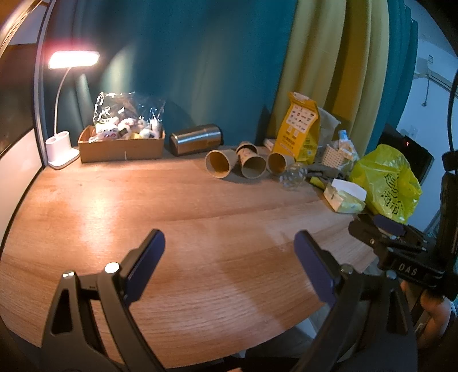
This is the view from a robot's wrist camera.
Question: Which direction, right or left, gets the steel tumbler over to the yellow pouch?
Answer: right

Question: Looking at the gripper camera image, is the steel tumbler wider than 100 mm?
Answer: nope

